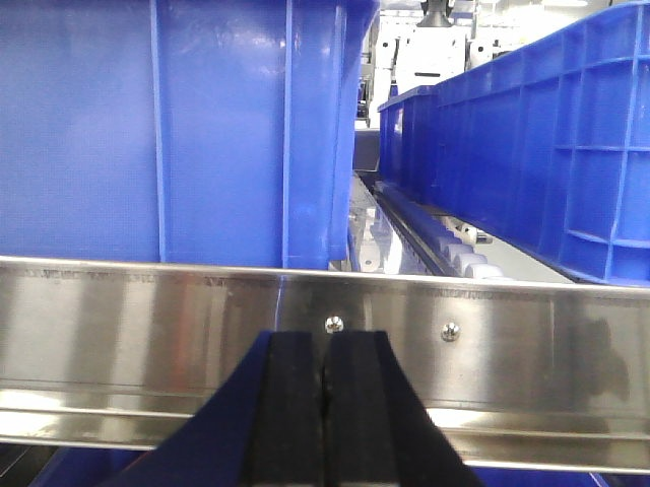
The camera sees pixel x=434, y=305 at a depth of 25.3 cm.
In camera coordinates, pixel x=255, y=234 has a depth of 27.8 cm.
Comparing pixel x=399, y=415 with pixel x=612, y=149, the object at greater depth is pixel x=612, y=149.
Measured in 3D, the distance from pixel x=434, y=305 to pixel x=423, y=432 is 18.2 cm.
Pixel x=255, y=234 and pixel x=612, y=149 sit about 21.5 cm from each other.
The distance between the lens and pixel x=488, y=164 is 48.1 cm.
